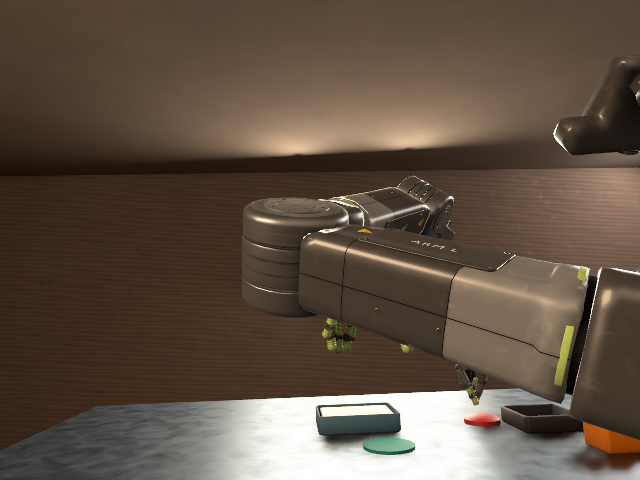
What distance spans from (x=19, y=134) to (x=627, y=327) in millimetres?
2572

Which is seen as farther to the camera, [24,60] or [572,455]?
[24,60]

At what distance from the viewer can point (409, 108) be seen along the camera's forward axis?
2.091m

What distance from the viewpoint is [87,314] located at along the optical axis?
2.776 metres

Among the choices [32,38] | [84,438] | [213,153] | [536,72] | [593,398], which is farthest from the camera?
[213,153]

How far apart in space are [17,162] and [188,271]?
3.538ft

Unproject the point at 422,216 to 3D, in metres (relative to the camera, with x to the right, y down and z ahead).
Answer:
(0.133, -0.030, 0.631)

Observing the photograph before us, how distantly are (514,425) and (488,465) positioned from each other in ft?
0.929

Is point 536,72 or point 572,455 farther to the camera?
point 536,72

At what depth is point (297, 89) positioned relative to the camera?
1.883 m

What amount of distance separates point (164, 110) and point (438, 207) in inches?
66.11

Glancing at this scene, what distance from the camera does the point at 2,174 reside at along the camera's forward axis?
111.64 inches

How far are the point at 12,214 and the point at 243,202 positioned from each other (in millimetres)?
1339

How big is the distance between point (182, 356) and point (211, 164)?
3.629 ft

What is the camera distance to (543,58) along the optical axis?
170.6 centimetres

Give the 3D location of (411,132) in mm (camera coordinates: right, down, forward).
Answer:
(446, -524, 2373)

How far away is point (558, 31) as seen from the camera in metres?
1.542

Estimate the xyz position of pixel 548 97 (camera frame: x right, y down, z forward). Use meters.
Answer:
(0.951, -0.593, 2.025)

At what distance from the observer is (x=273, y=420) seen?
3.974 feet

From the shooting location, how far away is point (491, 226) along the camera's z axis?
2989 millimetres

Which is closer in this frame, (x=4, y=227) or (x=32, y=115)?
(x=32, y=115)

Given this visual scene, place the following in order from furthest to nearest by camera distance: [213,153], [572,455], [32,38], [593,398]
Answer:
[213,153] > [32,38] > [572,455] > [593,398]

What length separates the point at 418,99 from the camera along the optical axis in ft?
6.579
